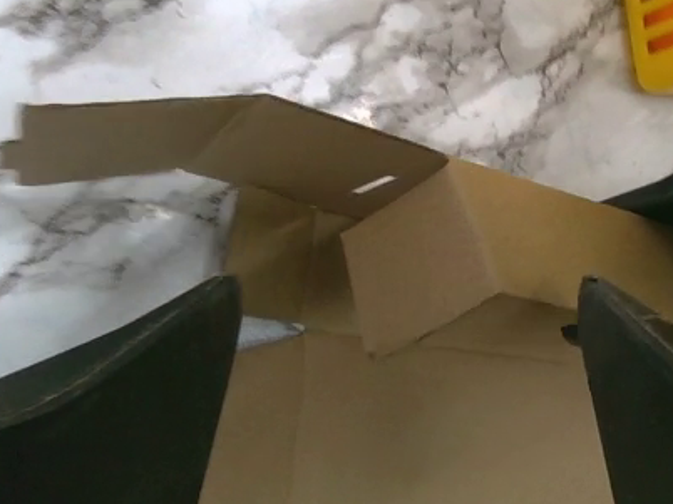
Along the approach vector, what's the offset from the TCP to the box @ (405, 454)? (Unit: centimeters) Format: JSON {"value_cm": 1.1}
How much lateral travel brings the tool tip in line with the box? (Unit: centimeters) Format: JSON Count right as positive. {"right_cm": -0.5}
